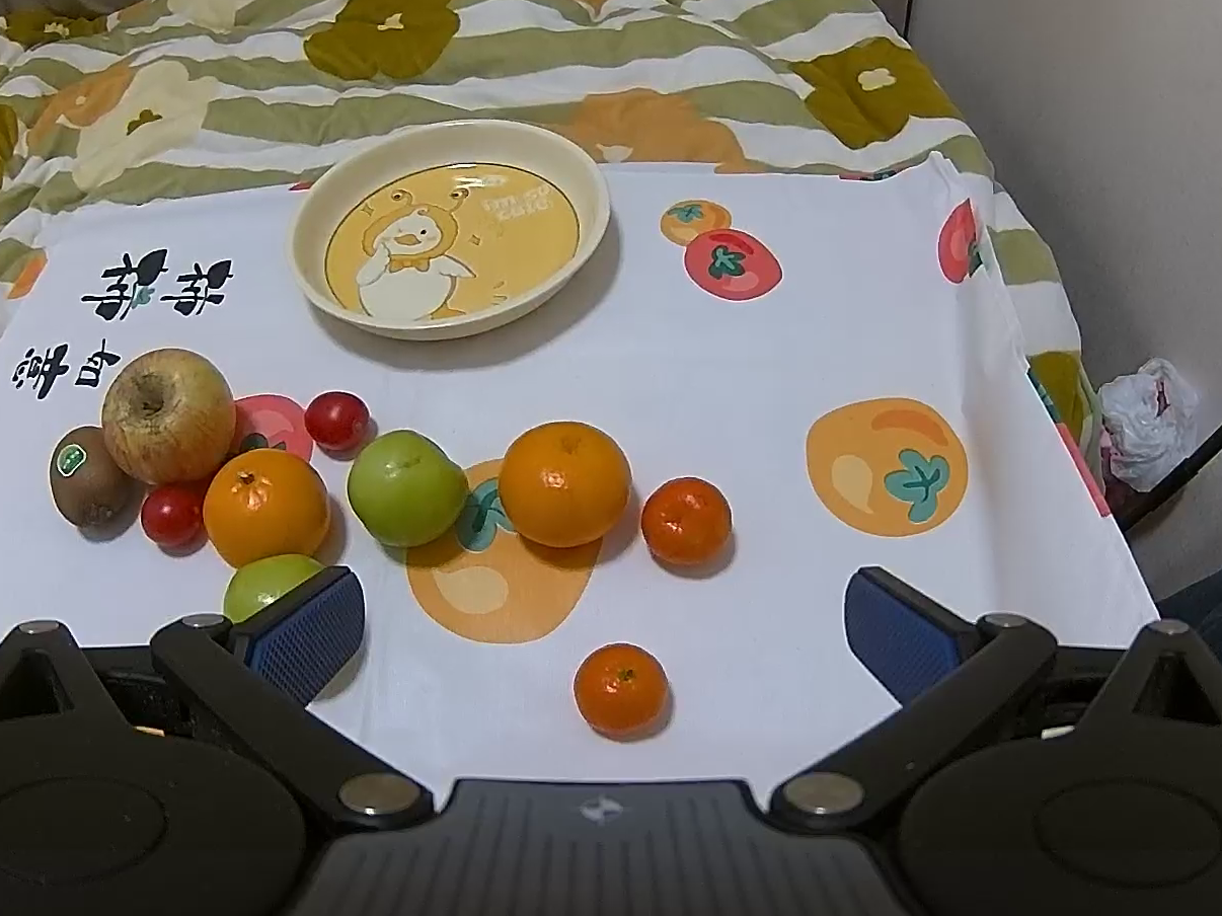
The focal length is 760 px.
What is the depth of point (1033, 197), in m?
1.013
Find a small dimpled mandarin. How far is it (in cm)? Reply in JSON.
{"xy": [621, 689], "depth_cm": 27.8}
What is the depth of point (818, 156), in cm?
80.4
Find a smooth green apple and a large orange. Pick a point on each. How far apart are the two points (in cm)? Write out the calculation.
Smooth green apple: at (406, 488), depth: about 31.7 cm
Large orange: at (565, 483), depth: about 32.0 cm
Gap across the image: about 6.9 cm
Depth gap = 32.0 - 31.7 = 0.3 cm
Straight-line distance = sqrt(gap across the image^2 + depth gap^2) = sqrt(6.9^2 + 0.3^2) = 6.9 cm
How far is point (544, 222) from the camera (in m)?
0.473
